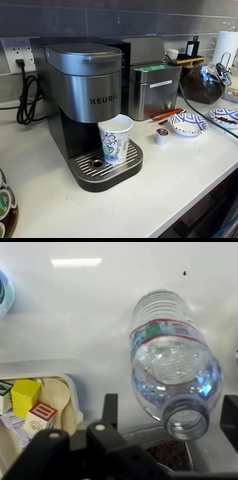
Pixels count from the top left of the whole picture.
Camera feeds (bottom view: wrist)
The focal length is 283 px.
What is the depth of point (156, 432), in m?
0.386
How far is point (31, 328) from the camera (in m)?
0.334
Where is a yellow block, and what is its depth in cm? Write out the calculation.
Pixel: (25, 393)
Opposite edges: (11, 395), (37, 402)
Span in pixels = √((37 - 11)² + (402 - 395)²) = 27 px
Physical span ≈ 3.2 cm
Distance = focal length × physical span / span in pixels = 283 × 3.2 / 27 = 33.5 cm
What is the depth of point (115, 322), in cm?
32.7
